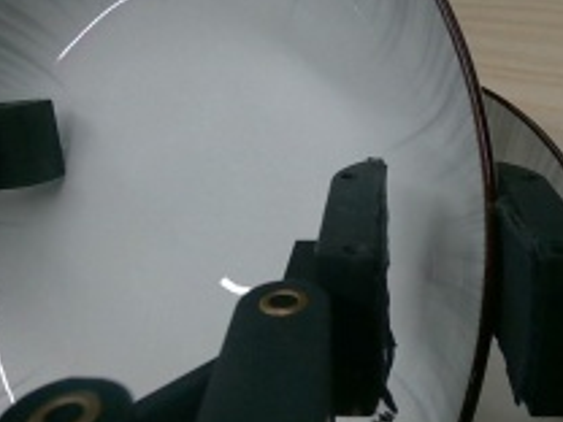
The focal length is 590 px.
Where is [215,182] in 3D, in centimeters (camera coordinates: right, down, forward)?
(-1.7, -0.8, 16.6)

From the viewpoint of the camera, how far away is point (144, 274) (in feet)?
0.59

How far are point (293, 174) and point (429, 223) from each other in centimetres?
5.1

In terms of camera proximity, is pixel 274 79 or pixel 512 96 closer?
pixel 274 79

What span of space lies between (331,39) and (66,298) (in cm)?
11.5

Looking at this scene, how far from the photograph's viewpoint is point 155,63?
17.4 cm

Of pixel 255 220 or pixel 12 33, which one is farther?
pixel 12 33

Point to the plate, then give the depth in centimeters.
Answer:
(188, 50), 16.8 centimeters

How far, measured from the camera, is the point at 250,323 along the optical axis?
67 millimetres

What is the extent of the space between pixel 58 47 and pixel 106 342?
0.09 meters

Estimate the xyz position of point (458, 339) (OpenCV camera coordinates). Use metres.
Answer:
(0.027, 0.020, 0.089)

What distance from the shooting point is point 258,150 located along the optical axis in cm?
15.5

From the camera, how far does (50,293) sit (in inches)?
7.54

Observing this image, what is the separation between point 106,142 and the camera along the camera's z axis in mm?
182

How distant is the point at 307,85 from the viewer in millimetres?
140

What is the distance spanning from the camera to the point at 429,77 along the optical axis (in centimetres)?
9.7

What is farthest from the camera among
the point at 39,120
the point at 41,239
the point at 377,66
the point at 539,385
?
the point at 41,239
